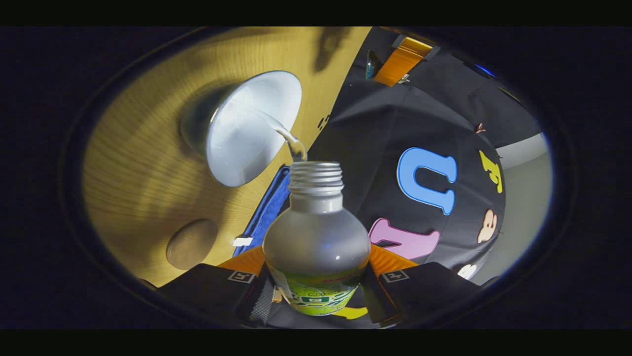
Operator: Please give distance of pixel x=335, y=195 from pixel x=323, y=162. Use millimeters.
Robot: About 22mm
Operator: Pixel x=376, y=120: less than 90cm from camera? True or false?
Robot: True
